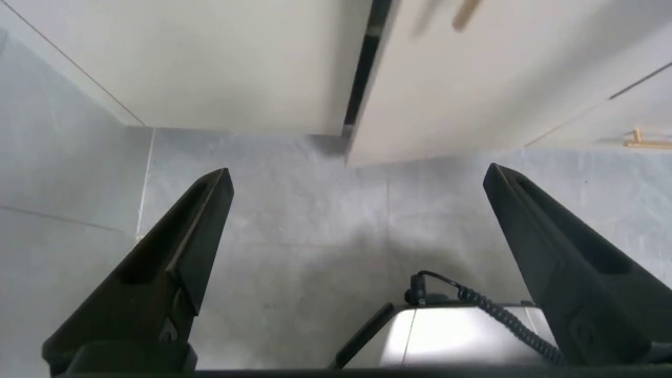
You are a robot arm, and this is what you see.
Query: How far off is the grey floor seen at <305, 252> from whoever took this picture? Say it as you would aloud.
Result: Seventy-five centimetres.
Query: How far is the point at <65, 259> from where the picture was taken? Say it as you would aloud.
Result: Fifty-three centimetres.
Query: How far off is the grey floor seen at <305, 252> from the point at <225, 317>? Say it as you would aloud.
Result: Twenty-one centimetres.
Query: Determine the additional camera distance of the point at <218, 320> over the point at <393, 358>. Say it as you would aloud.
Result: Twenty-three centimetres.
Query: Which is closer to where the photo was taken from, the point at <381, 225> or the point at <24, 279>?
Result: The point at <24, 279>.
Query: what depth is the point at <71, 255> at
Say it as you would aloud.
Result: Fifty-four centimetres.
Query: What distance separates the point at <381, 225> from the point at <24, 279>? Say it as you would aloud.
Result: Sixty-one centimetres.
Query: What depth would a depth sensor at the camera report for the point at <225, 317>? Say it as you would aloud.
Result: Seventy-one centimetres.
